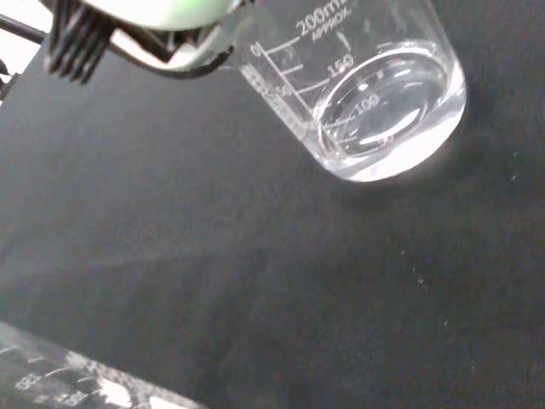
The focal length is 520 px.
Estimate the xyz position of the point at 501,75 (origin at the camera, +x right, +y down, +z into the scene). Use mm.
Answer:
(84, -48, 195)

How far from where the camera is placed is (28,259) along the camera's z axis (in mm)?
343

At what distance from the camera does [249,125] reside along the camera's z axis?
0.911ft

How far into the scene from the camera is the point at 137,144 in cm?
34.5

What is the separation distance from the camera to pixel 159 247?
0.863 feet

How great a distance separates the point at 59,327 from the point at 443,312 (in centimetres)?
20.5

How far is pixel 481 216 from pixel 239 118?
0.156m

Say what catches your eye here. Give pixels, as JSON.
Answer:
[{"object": "beaker", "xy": [375, 94]}]

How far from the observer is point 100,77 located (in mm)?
462

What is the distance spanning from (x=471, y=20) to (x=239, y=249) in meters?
0.138

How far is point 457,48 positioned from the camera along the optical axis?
0.216m

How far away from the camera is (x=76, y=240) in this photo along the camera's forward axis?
319mm

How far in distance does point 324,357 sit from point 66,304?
0.172 meters

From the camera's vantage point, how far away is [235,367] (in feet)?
0.628

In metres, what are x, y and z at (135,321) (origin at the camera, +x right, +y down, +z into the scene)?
(-0.064, 0.054, 0.241)

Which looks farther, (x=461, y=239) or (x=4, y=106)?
(x=4, y=106)

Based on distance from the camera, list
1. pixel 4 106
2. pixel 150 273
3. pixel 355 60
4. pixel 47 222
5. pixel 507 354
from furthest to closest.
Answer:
pixel 4 106 > pixel 47 222 > pixel 150 273 > pixel 355 60 > pixel 507 354

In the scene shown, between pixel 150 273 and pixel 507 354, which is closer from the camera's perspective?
pixel 507 354
